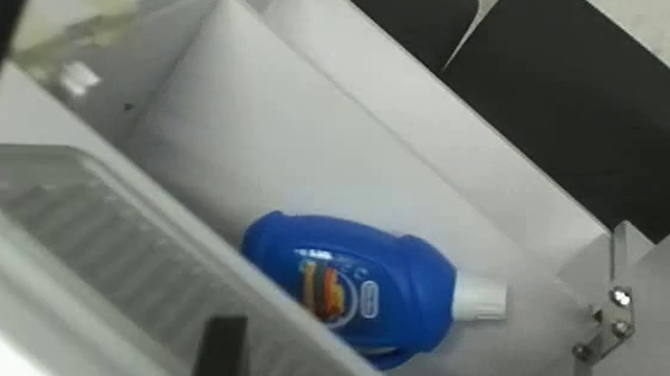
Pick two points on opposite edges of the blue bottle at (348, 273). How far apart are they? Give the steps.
Actual size ≈ 10.8 cm
Edge pixels: (256, 221), (447, 330)
Size in the image = √((447 - 256)² + (330 - 221)²) = 220 px
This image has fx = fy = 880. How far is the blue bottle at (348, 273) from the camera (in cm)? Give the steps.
Depth = focal length × actual size / size in the image = 880 × 10.8 / 220 = 43.2 cm
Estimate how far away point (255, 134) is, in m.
0.438
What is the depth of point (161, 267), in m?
0.219
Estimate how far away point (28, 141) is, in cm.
22.3
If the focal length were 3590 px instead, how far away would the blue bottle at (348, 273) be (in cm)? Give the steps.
Depth = focal length × actual size / size in the image = 3590 × 10.8 / 220 = 176.2 cm
